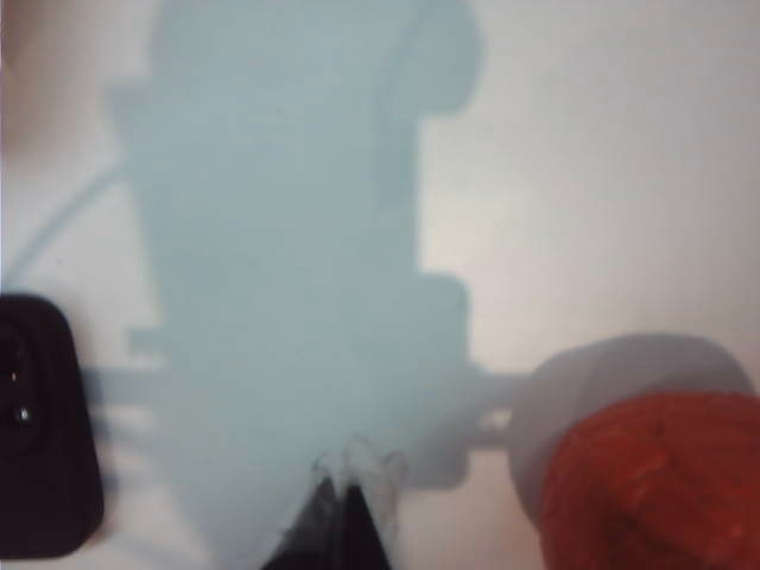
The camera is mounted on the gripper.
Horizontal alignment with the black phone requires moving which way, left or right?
left
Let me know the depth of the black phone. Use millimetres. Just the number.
155
